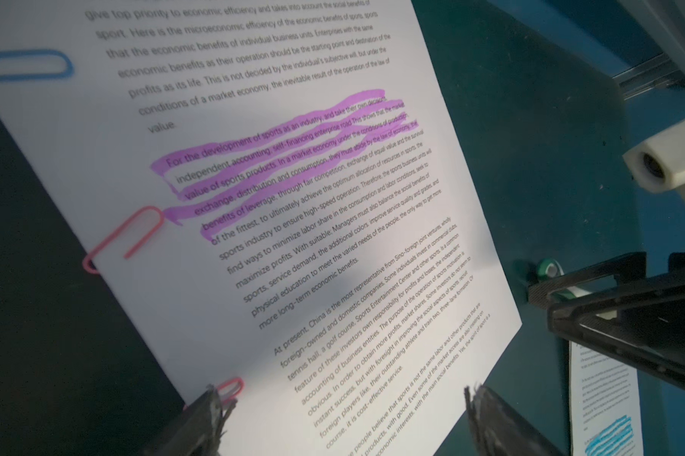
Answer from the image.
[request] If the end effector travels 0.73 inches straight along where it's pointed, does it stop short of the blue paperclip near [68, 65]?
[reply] Yep.
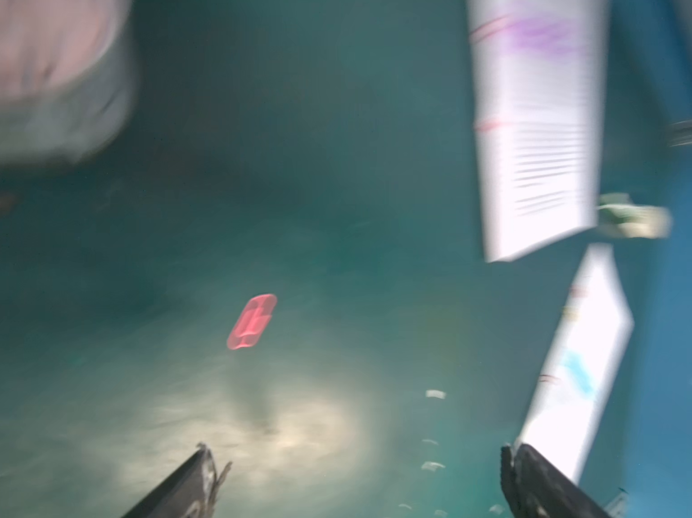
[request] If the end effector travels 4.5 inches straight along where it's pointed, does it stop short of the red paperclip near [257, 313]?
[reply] Nope.
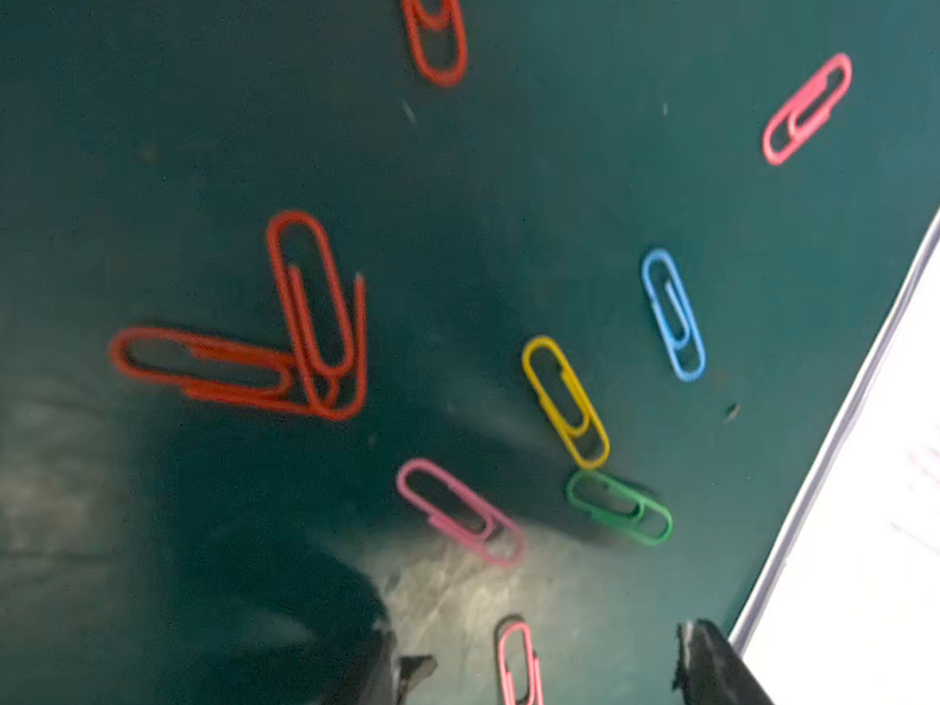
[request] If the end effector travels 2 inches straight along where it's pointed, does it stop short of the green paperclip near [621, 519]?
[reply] Nope.
